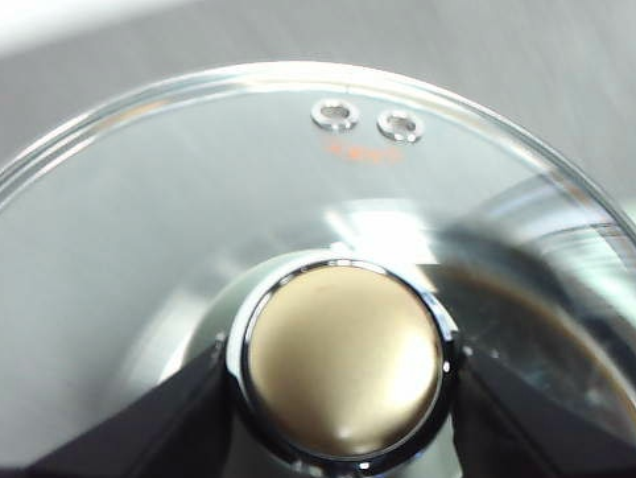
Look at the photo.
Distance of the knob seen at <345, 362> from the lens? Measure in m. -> 0.104 m
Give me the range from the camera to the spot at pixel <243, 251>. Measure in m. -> 0.246 m
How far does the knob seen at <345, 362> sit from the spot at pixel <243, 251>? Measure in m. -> 0.148 m
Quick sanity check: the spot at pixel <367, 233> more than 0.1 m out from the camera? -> Yep
